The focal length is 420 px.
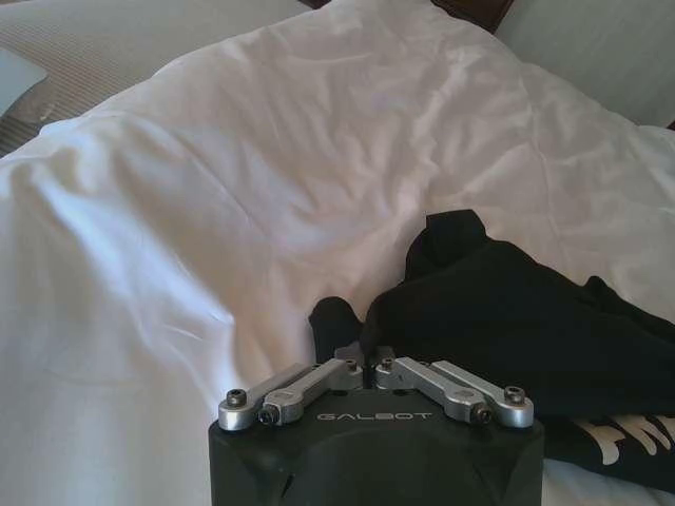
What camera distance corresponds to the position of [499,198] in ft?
1.68

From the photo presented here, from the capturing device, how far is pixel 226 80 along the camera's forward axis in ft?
1.22

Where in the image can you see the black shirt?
(496, 316)

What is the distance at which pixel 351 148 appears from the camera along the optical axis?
0.45 meters

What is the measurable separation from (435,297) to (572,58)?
131.92 inches

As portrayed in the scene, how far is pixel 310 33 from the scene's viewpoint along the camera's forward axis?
59.4cm

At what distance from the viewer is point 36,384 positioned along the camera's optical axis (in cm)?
17.4

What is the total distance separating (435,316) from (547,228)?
0.966 feet

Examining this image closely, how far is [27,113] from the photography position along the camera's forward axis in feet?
1.67

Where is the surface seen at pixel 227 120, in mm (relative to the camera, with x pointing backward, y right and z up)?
(-337, -90, 112)

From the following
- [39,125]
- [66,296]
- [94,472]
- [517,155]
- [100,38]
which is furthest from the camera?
[100,38]

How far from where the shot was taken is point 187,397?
208mm

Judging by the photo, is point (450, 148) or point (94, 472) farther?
point (450, 148)

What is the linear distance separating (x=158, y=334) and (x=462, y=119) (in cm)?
58.2

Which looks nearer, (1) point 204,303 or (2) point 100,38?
(1) point 204,303

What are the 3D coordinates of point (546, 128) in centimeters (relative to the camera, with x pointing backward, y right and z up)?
(-81.7, 41.3, 25.8)

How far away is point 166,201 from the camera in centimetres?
26.6

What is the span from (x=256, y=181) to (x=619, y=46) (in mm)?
3436
